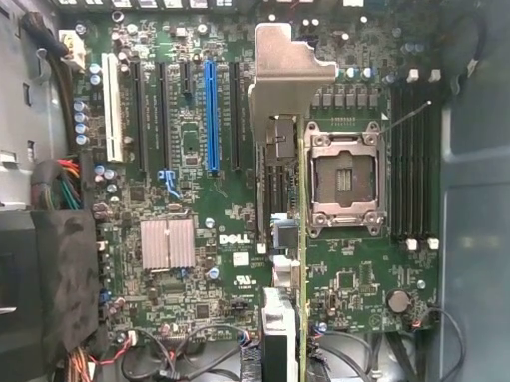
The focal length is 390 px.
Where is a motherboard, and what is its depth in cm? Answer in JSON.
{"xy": [198, 210], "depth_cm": 34.5}
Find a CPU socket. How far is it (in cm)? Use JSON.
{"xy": [346, 160], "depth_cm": 34.9}
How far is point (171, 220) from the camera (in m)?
0.341
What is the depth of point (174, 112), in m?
0.335
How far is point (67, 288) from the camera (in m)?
0.262
